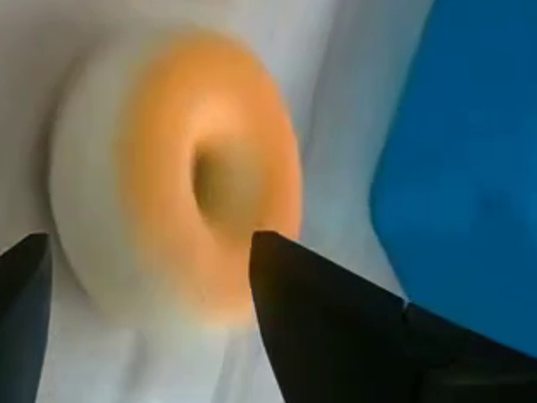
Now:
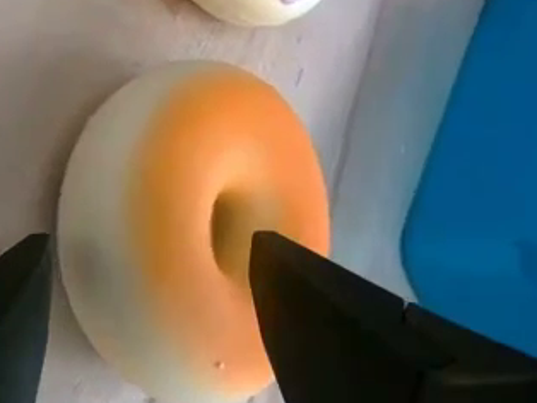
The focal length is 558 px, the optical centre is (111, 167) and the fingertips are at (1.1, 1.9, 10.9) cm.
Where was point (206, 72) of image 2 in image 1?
[184, 36]
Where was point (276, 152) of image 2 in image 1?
[251, 107]
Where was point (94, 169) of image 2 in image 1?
[83, 125]
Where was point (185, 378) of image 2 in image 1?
[173, 311]
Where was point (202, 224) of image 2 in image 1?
[185, 174]
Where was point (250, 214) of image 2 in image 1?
[230, 164]
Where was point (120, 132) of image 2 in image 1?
[105, 95]
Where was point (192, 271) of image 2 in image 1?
[177, 219]
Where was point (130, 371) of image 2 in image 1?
[123, 312]
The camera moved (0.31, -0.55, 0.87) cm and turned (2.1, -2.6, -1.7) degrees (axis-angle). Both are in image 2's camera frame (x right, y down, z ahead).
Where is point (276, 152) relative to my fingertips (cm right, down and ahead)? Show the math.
Match in image 1: (251, 107)
Lens distortion: small
Corrected for the turn = (251, 107) rotated by (-2.1, 2.6, 1.7) degrees = (279, 132)
Shift in y = 132 - 152 = -20 px
Pixels from centre = 132 - 167 = -35 px
Depth = (focal length × move down - pixels from centre × move ahead) / shift = (558 × (-0.55) - (-35) × 0.87) / (-20) = (-306.9 - (-30.45)) / (-20) = -276.45 / (-20) = 13.8 cm
Right of the camera = (x - centre x) × depth / focal length = (276 - 111) × 13.8 / 558 = 4.1 cm
Down from the camera = (y - centre y) × depth / focal length = (152 - 167) × 13.8 / 558 = -0.4 cm
From the fingertips = (right, down, depth) - fingertips = (4.1, -0.4, 13.8) - (1.1, 1.9, 10.9) = (3.0, -2.3, 2.9) cm
Is that point where the fingertips would close? no
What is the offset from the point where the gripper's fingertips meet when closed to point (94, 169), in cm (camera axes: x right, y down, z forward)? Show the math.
Match in image 1: (83, 125)
Lens distortion: small
Corrected for the turn = (83, 125) rotated by (-2.1, 2.6, 1.7) degrees = (109, 145)
Shift in y = 145 - 169 = -24 px
Pixels from centre = 145 - 167 = -22 px
Depth = (focal length × move down - pixels from centre × move ahead) / shift = (558 × (-0.55) - (-22) × 0.87) / (-24) = (-306.9 - (-19.14)) / (-24) = -287.76 / (-24) = 12.0 cm
Right of the camera = (x - centre x) × depth / focal length = (94 - 111) × 12.0 / 558 = -0.4 cm
Down from the camera = (y - centre y) × depth / focal length = (169 - 167) × 12.0 / 558 = 0.0 cm
From the fingertips = (right, down, depth) - fingertips = (-0.4, 0.0, 12.0) - (1.1, 1.9, 10.9) = (-1.5, -1.9, 1.1) cm
Is that point where the fingertips would close? no
